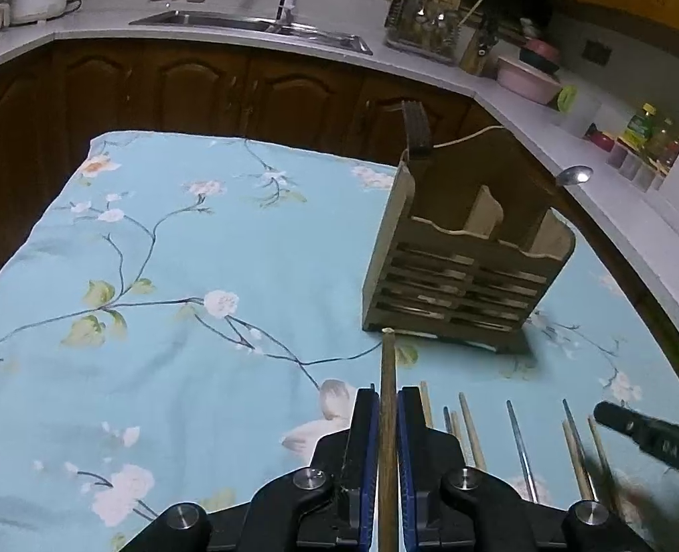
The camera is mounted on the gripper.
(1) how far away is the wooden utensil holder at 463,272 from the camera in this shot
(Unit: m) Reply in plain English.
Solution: From the viewpoint of this photo, the wooden utensil holder at 463,272 is 0.315 m away.
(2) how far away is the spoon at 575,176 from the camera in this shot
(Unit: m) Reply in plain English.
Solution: From the viewpoint of this photo, the spoon at 575,176 is 0.321 m away.
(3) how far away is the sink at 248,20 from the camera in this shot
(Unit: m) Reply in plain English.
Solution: From the viewpoint of this photo, the sink at 248,20 is 1.363 m away.
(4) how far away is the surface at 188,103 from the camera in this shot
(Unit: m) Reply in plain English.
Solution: From the viewpoint of this photo, the surface at 188,103 is 1.181 m away.
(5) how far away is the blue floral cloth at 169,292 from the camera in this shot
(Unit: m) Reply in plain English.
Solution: From the viewpoint of this photo, the blue floral cloth at 169,292 is 0.336 m away.
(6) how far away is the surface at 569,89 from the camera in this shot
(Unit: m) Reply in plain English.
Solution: From the viewpoint of this photo, the surface at 569,89 is 1.071 m away.
